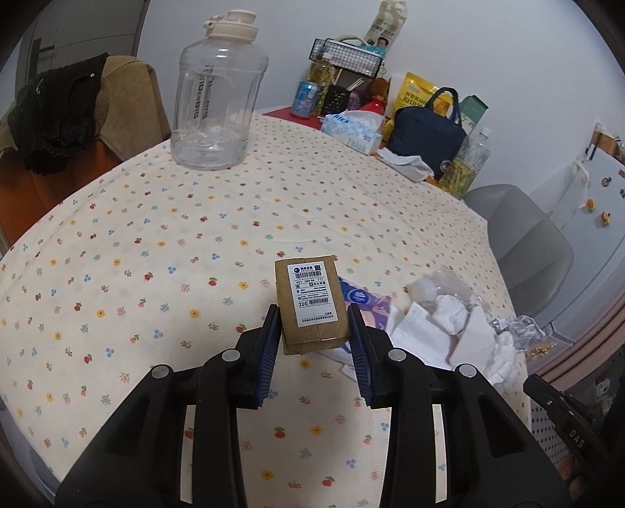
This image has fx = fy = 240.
Q: When the white tissue at <450, 314> is moved over to the small cardboard box at <313, 313>, does it end up farther from the camera or closer to it?
A: Closer.
Q: I need to know whether the small cardboard box at <313, 313> is narrow enough for fingers that open to 2 centimetres. Is it?
A: No.
Q: From the camera's view, does the small cardboard box at <313, 313> sit to the right or to the left of the white tissue at <450, 314>?
A: Left.
